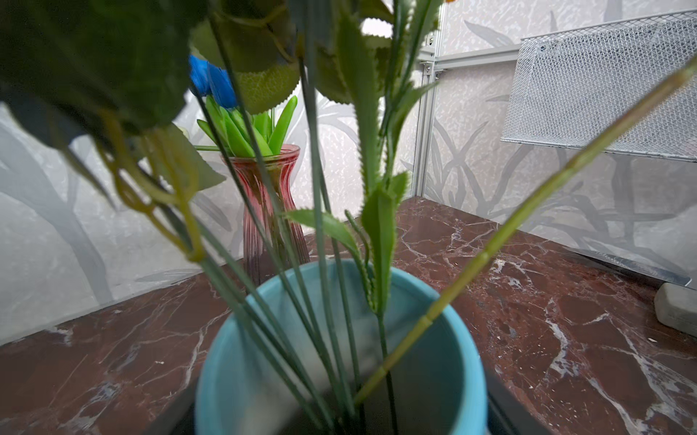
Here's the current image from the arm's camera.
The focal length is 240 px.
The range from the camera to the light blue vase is 6.9 cm.
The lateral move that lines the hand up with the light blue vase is 2.9 cm left.
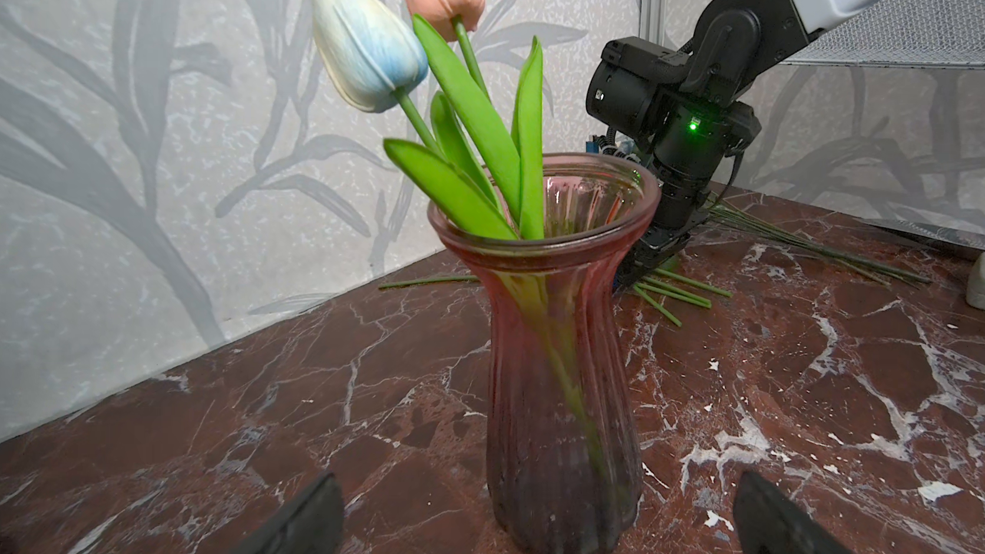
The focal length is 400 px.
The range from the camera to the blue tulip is 14.0 cm.
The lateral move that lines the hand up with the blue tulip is 5.8 cm left.
